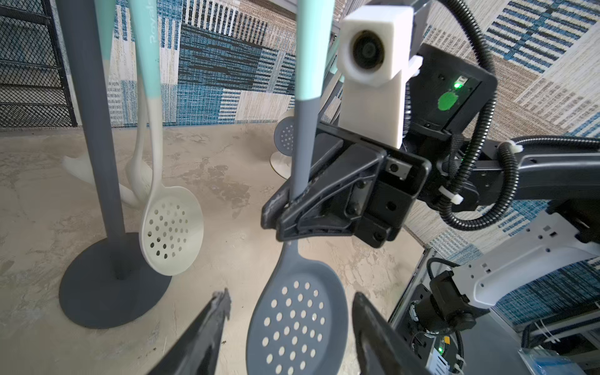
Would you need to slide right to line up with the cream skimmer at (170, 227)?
No
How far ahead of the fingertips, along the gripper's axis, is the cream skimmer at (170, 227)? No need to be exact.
Counting only the direction the gripper points, the cream skimmer at (170, 227) is ahead of the jaw tips by 0.15 metres.
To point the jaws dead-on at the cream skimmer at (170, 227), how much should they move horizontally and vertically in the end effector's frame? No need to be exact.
The in-plane displacement from the gripper axis to the cream skimmer at (170, 227) amounts to 0.15 metres left and 0.08 metres down.
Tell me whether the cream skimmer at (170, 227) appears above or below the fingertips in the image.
In the image, the cream skimmer at (170, 227) is above the fingertips.
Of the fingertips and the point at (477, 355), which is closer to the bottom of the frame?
The point at (477, 355) is nearer the bottom of the frame than the fingertips.
